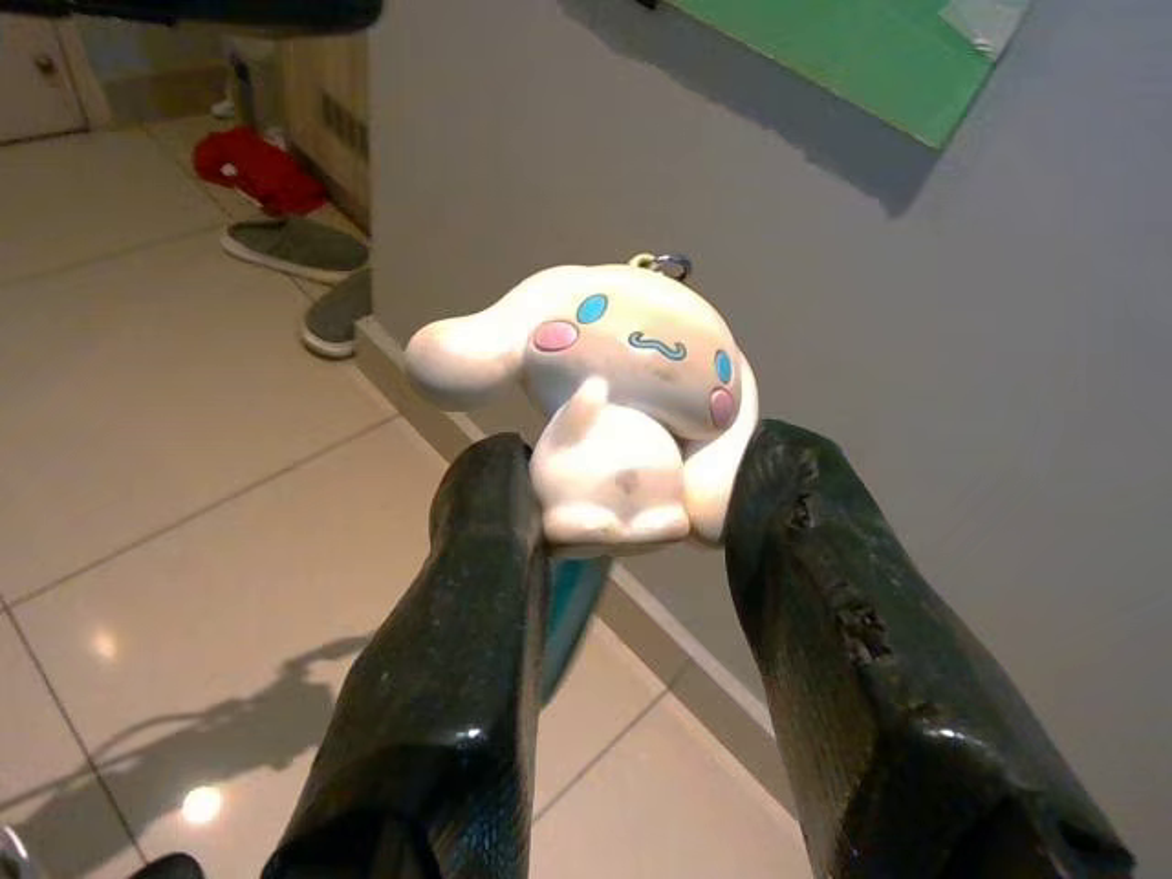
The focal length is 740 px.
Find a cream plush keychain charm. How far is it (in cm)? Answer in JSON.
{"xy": [636, 370], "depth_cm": 9.0}
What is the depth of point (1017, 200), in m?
0.403
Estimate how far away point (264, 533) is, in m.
0.929
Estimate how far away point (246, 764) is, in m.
0.768
